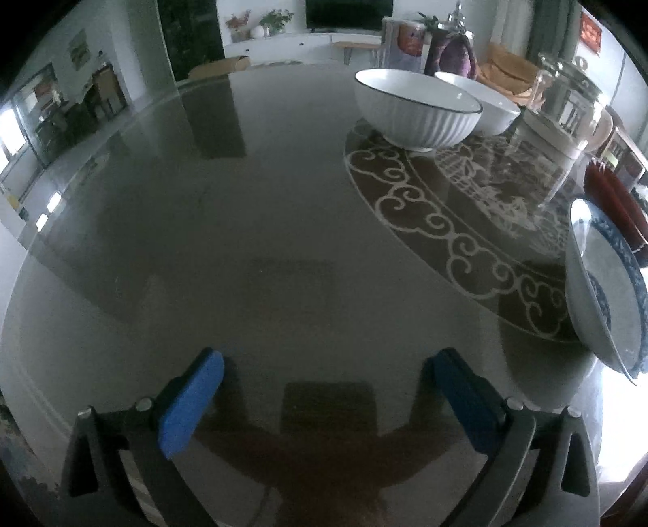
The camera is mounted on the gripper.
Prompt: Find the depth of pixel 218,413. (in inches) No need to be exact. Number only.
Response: 4

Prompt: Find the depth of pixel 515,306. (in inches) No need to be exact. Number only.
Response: 5

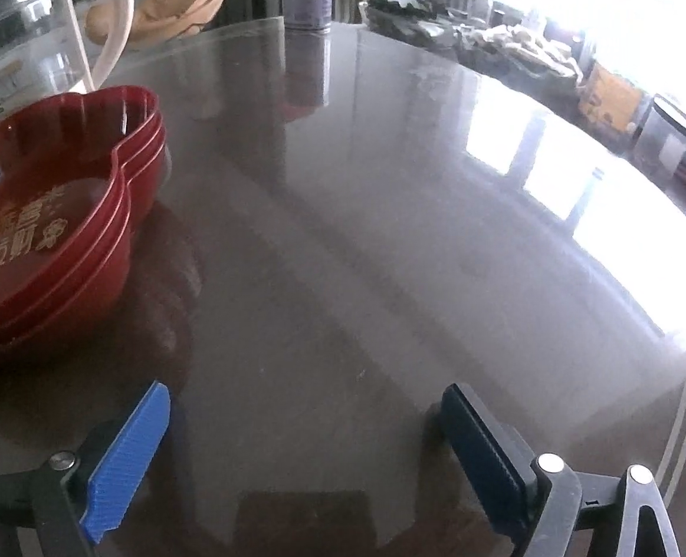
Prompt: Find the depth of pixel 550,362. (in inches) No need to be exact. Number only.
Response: 5

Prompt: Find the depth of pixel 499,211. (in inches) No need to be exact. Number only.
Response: 8

